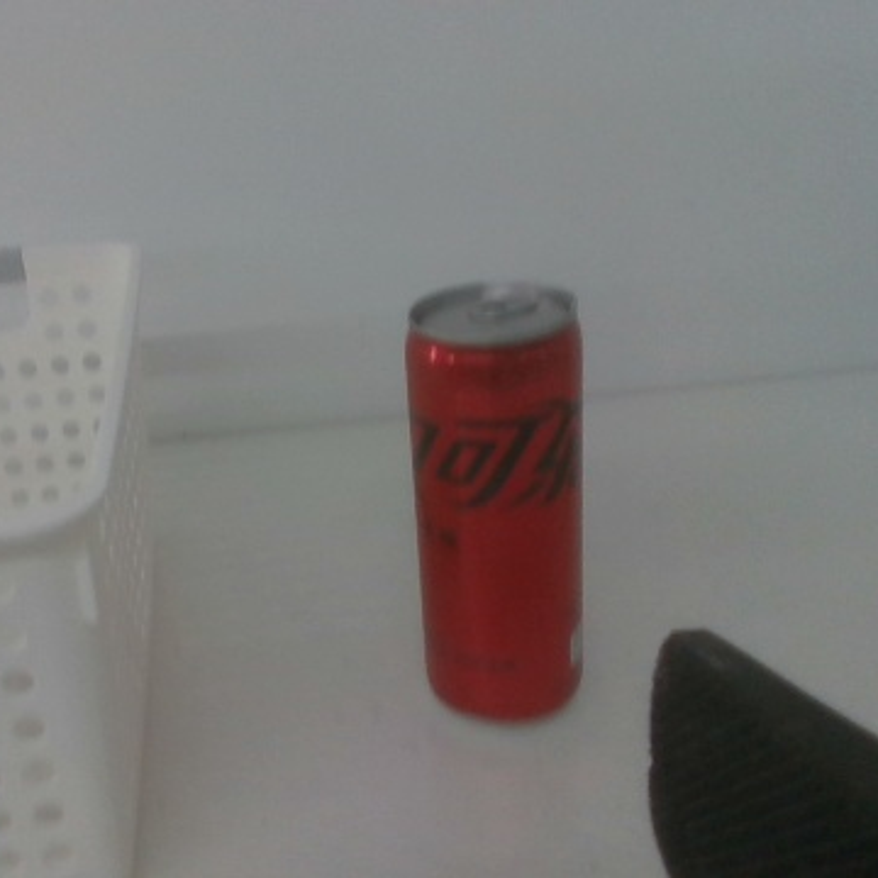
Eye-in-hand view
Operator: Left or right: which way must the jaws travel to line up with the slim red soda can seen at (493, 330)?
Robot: Right.
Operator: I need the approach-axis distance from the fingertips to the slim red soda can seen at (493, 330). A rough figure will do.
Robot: 21cm.
